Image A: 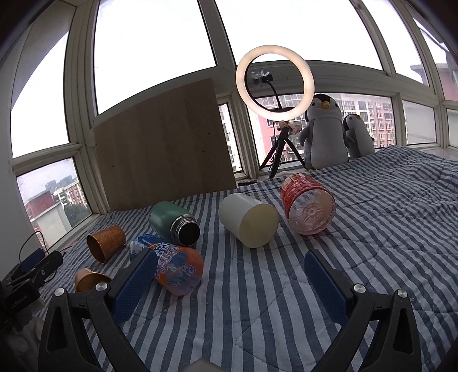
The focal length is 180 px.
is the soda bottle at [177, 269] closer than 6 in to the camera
No
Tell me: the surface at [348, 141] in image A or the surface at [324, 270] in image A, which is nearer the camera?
surface at [324, 270] in image A
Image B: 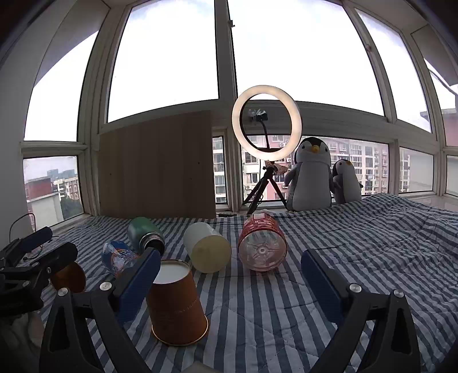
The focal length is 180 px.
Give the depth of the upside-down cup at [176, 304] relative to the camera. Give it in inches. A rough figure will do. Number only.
6
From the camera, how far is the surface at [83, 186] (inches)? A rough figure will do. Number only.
27
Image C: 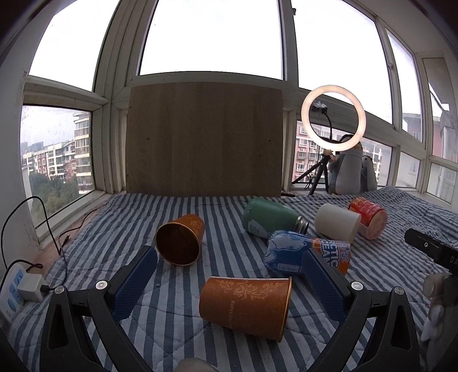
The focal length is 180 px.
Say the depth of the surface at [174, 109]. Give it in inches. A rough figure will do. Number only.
21
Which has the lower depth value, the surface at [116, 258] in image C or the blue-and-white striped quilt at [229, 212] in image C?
surface at [116, 258] in image C
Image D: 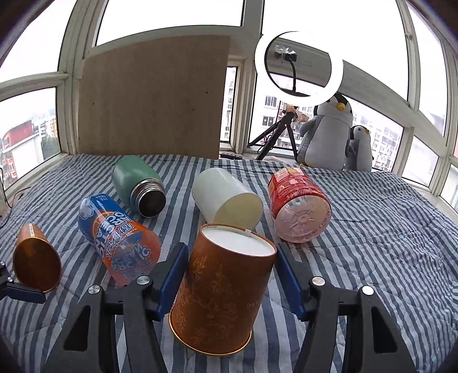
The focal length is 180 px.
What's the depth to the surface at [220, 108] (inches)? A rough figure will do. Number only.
19
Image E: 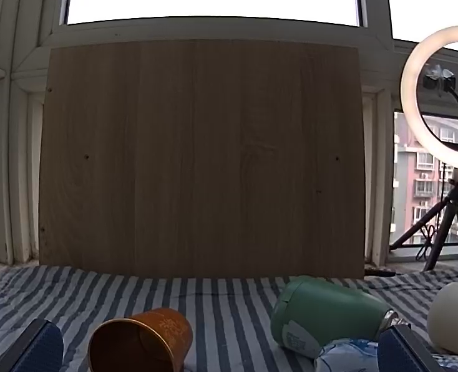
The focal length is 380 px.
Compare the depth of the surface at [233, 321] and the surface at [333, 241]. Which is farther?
surface at [333, 241]
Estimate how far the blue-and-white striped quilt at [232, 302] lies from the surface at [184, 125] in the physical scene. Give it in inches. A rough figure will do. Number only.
12
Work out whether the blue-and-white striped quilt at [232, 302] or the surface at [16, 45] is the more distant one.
surface at [16, 45]
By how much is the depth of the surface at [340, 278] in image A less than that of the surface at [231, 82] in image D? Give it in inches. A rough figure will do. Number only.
19
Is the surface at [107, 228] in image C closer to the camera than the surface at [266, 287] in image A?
No
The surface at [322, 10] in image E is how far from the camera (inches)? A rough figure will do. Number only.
28
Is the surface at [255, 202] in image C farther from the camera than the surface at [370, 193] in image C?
No
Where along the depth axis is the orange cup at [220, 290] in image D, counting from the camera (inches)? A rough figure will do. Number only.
3
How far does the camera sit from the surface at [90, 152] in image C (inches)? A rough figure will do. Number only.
20
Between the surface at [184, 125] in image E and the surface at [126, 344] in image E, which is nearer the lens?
surface at [126, 344] in image E
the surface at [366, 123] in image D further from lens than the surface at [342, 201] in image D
Yes
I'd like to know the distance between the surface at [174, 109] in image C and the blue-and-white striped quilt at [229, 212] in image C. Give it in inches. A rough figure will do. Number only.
15
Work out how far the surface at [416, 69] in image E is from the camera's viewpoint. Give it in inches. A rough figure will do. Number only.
24
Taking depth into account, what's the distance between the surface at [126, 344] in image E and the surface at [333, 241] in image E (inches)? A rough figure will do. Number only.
17
